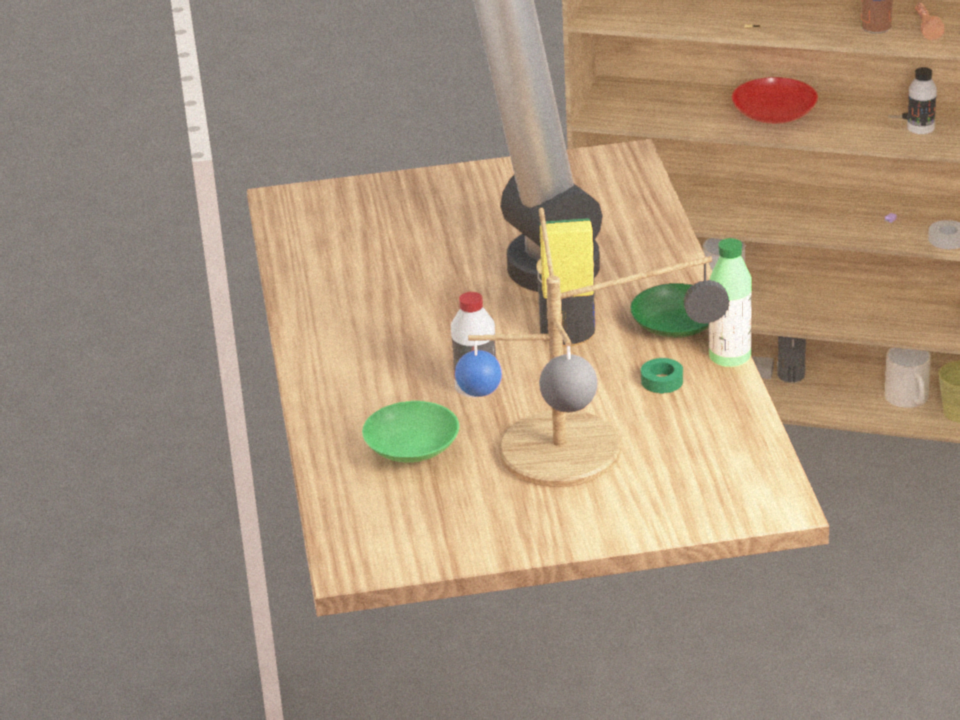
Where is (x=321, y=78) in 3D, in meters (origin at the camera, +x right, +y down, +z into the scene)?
(-0.381, -0.677, 6.012)

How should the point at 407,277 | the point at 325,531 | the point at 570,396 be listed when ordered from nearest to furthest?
the point at 570,396
the point at 325,531
the point at 407,277

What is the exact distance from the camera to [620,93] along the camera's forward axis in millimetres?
4587

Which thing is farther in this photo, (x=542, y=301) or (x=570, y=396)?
(x=542, y=301)

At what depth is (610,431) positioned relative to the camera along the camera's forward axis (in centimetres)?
311.4

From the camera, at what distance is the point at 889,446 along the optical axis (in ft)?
15.25

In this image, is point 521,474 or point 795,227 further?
point 795,227

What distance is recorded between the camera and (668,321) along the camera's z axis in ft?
10.94

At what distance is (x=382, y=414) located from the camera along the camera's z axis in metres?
3.15

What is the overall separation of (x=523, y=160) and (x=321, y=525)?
2.011 ft

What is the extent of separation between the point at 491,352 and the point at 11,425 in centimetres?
190.8

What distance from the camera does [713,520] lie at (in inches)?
117.15

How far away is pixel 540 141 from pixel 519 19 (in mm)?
187

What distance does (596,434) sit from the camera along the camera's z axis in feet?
10.21

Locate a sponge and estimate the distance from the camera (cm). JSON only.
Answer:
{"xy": [568, 254], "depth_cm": 306.3}

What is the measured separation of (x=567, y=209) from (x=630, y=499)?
0.51 metres

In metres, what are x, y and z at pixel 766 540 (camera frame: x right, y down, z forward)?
(0.339, 0.213, 2.955)

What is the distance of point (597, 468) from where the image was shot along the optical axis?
120.12 inches
